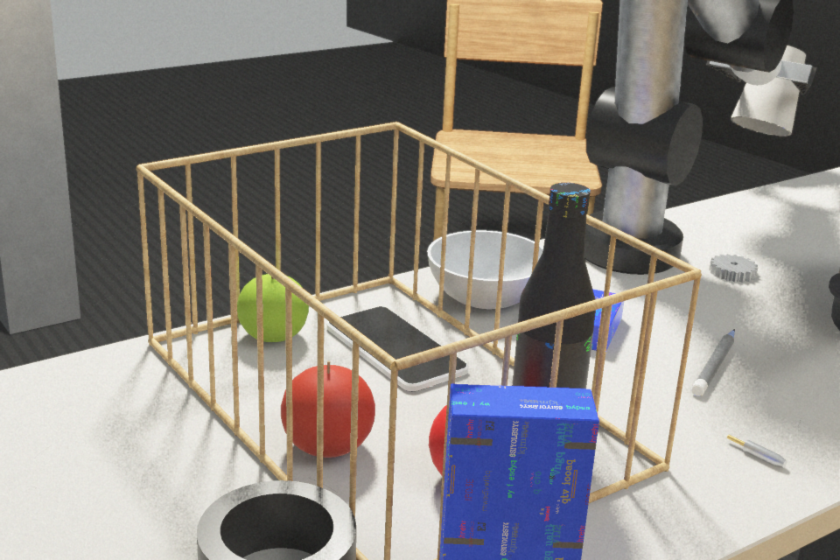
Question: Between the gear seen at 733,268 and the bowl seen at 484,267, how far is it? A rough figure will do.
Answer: I get 28 centimeters.

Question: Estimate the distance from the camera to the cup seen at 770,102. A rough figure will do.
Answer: Maybe 155 centimeters.

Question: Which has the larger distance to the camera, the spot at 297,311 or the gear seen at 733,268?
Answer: The gear seen at 733,268 is further away.

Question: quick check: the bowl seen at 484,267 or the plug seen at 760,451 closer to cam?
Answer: The plug, by the look of it.

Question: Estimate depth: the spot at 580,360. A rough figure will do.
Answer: About 88 centimeters.

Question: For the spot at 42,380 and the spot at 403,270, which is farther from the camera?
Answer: The spot at 403,270, it's more distant.

